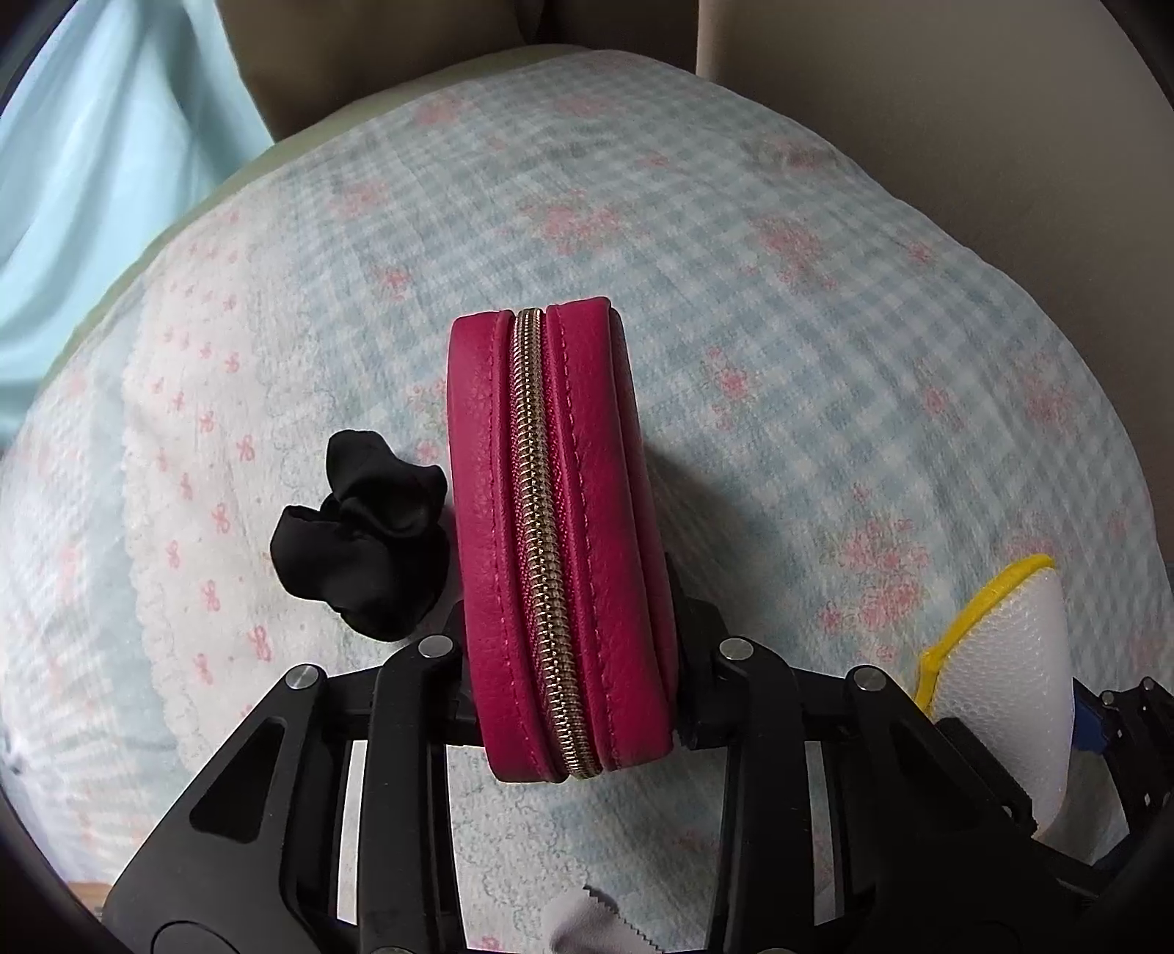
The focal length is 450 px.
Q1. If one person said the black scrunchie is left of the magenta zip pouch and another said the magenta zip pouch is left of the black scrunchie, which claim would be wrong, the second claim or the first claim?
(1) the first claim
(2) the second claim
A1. 2

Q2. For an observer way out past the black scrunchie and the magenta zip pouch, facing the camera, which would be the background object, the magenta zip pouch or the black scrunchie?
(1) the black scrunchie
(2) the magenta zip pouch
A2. 2

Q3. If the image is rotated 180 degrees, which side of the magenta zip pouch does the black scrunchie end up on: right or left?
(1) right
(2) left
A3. 1

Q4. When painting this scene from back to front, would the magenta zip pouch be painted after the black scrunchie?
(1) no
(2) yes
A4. 2

